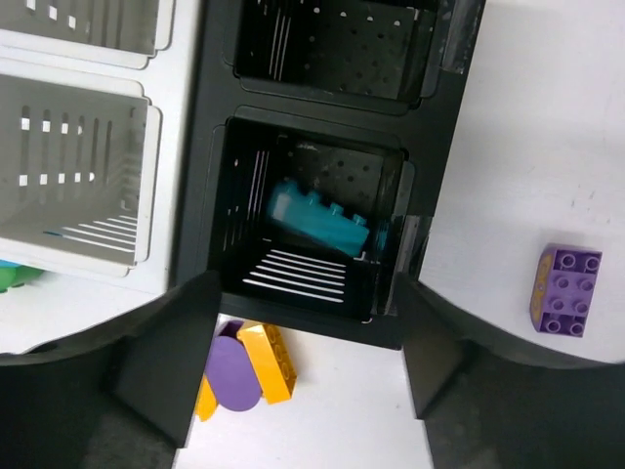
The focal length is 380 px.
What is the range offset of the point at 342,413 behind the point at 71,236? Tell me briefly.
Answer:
12.5 centimeters behind.
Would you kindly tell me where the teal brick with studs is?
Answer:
The teal brick is inside a black bin.
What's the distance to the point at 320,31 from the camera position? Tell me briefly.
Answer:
Estimated at 24.9 centimeters.
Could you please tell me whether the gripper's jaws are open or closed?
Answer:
The gripper's jaws are open.
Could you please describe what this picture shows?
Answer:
A gripper is held above black and white slotted bins on a white surface, with a teal toy brick in one black bin and purple, orange and green toy pieces around the bins.
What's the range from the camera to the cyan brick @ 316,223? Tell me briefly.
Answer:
That's 25.8 centimeters.
